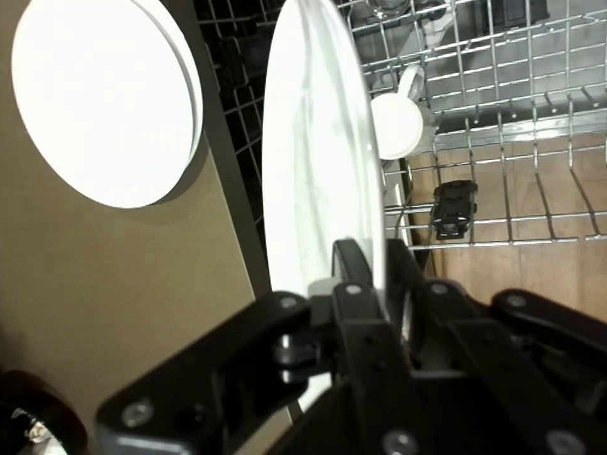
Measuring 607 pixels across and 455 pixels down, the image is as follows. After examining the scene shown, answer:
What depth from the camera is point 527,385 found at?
0.085m

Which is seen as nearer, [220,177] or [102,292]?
[220,177]

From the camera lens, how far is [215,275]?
492 millimetres

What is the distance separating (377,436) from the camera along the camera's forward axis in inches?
2.78

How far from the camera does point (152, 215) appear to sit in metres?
0.491

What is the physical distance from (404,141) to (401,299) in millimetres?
465

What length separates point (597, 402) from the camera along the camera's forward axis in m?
0.106

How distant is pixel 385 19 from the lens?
0.606m

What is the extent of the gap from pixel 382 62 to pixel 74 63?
0.393m

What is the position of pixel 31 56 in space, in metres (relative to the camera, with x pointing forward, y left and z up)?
(0.418, 0.250, 0.157)

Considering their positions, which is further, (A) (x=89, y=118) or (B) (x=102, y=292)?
(B) (x=102, y=292)

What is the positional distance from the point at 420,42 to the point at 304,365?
0.592 m

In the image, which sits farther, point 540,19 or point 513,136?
point 513,136

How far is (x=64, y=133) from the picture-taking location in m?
0.446

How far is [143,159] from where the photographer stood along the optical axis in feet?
1.397

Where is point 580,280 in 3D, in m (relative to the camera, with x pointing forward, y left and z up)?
(1.304, -0.762, -0.146)

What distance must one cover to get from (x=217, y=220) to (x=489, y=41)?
0.431m

